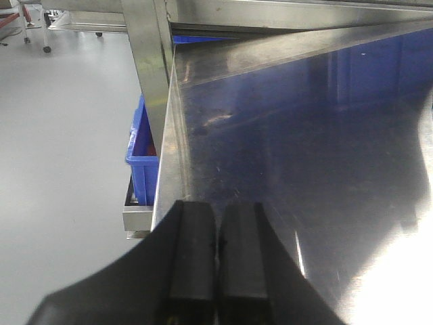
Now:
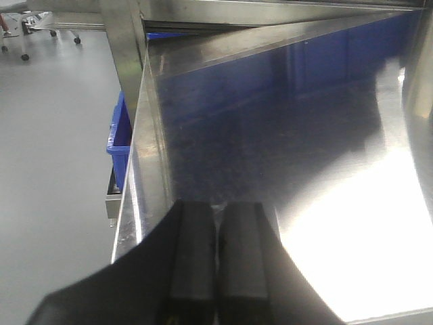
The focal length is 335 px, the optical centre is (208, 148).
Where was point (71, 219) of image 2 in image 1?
[86, 223]
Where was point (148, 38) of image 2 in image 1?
[175, 43]
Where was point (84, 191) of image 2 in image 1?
[100, 193]
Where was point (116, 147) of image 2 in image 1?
[135, 158]
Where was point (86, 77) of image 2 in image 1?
[107, 72]
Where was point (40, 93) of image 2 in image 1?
[60, 87]
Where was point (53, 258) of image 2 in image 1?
[66, 264]
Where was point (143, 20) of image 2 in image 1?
[169, 22]
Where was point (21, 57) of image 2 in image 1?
[44, 49]
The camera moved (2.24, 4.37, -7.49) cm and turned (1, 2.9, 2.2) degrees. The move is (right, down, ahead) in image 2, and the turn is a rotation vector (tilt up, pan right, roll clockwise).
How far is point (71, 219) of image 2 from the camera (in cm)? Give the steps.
Match in image 1: (86, 223)
Lens distortion: small
Corrected for the turn = (86, 223) rotated by (-1, -2.9, -2.2) degrees = (69, 236)
Shift in y = 236 - 219 = 17 px
Pixels from centre = 236 - 148 = 88 px
Depth = (focal length × move down - pixels from centre × move ahead) / shift = (335 × 4.37 - 88 × (-7.49)) / 17 = (1463.95 - (-659.12)) / 17 = 2123.07 / 17 = 124.9 cm
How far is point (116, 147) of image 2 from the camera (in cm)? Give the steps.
Match in image 1: (135, 158)
Lens distortion: small
Corrected for the turn = (135, 158) rotated by (-1, -2.9, -2.2) degrees = (118, 167)
Shift in y = 167 - 147 = 20 px
Pixels from centre = 167 - 148 = 19 px
Depth = (focal length × move down - pixels from centre × move ahead) / shift = (335 × 4.37 - 19 × (-7.49)) / 20 = (1463.95 - (-142.31)) / 20 = 1606.26 / 20 = 80.3 cm
